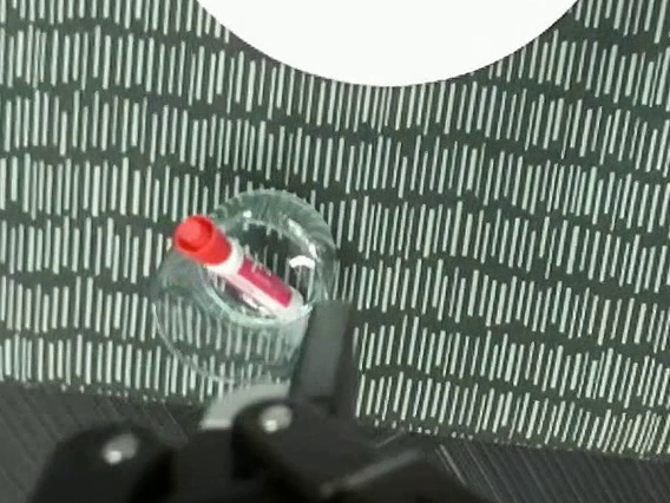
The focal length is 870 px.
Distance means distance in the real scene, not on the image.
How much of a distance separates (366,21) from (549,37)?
97 millimetres

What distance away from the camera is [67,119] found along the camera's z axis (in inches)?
18.73

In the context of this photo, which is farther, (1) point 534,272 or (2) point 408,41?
(1) point 534,272

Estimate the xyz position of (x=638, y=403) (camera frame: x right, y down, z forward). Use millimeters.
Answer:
(179, 89, 497)

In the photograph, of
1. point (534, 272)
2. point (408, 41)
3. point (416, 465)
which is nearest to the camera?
point (416, 465)

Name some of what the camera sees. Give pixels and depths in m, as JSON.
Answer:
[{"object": "cup", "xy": [191, 328], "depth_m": 0.496}, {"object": "marker", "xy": [240, 267], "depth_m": 0.409}]

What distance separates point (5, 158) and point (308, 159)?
16.1 centimetres

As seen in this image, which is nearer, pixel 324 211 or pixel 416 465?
pixel 416 465

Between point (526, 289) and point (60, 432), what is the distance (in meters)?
0.811

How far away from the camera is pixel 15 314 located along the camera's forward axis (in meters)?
0.503

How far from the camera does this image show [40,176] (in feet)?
1.587

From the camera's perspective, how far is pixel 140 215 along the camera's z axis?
0.486 metres

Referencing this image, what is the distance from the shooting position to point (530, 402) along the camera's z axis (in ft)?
1.641

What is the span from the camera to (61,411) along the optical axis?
1.121 m

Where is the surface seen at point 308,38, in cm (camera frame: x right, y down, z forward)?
(-1.3, -11.2, 45.5)

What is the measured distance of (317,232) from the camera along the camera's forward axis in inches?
18.76

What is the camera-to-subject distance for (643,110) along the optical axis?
17.97 inches
